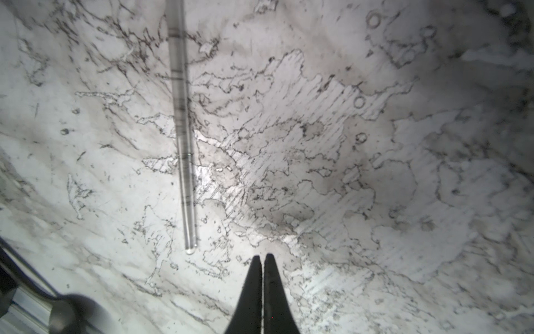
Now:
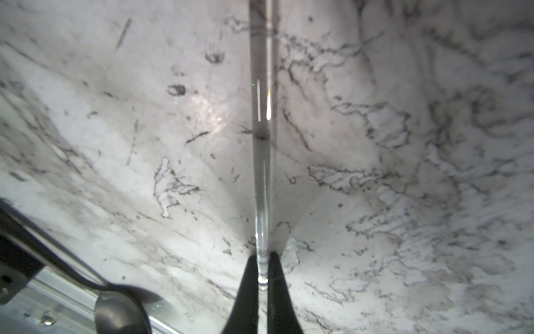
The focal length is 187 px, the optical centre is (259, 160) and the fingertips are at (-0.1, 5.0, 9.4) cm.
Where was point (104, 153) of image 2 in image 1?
[39, 179]
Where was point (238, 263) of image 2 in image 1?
[135, 251]
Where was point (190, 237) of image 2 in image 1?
[98, 232]
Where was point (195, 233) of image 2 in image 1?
[101, 228]
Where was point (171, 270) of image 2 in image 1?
[95, 269]
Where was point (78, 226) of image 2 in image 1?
[33, 240]
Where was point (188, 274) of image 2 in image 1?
[108, 271]
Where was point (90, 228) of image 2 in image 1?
[40, 240]
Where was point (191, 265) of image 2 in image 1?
[107, 261]
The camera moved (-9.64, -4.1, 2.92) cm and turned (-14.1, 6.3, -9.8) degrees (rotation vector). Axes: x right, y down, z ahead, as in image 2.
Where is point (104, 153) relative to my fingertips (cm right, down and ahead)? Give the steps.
Match in image 1: (39, 179)
Lens distortion: small
Corrected for the turn = (39, 179) rotated by (14.1, -6.3, 9.8) degrees = (-22, 85)
Shift in x = -22 - 104 = -126 px
Pixels from centre = -22 - 259 = -281 px
Depth = (focal length * move right - pixels from centre * move ahead) / shift = (187 * (-9.64) - (-281) * 2.92) / (-126) = (-1802.68 - (-820.52)) / (-126) = -982.16 / (-126) = 7.8 cm
Right of the camera = (x - centre x) * depth / focal length = (104 - 259) * 7.8 / 187 = -6.5 cm
Down from the camera = (y - centre y) * depth / focal length = (153 - 160) * 7.8 / 187 = -0.3 cm
From the fingertips = (right, down, depth) - fingertips = (-6.5, -0.3, 7.8) - (-0.1, 5.0, 9.4) = (-6.4, -5.3, -1.6) cm
Between the fingers? no
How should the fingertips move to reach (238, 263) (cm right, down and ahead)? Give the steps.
Match in image 1: (135, 251)
Lens distortion: small
Corrected for the turn = (135, 251) rotated by (14.1, -6.3, 9.8) degrees = (103, 181)
Shift in x = 103 - 238 = -135 px
Pixels from centre = 103 - 259 = -156 px
Depth = (focal length * move right - pixels from centre * move ahead) / shift = (187 * (-9.64) - (-156) * 2.92) / (-135) = (-1802.68 - (-455.52)) / (-135) = -1347.16 / (-135) = 10.0 cm
Right of the camera ≈ -1.1 cm
Down from the camera ≈ 5.1 cm
From the fingertips = (right, down, depth) - fingertips = (-1.1, 5.1, 10.0) - (-0.1, 5.0, 9.4) = (-1.0, 0.1, 0.6) cm
Between the fingers? yes
